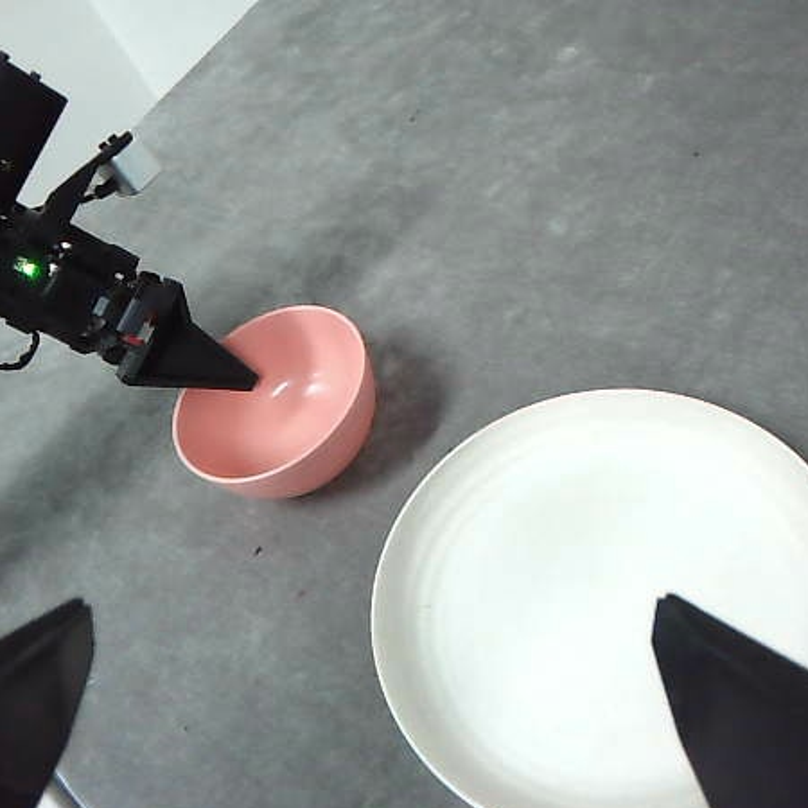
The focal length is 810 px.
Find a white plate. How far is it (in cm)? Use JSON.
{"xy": [593, 503], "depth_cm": 38.4}
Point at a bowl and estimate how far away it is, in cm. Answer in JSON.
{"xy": [281, 439], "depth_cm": 49.1}
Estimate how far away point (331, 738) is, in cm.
37.7
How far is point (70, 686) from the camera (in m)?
0.115
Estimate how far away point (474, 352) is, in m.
0.476
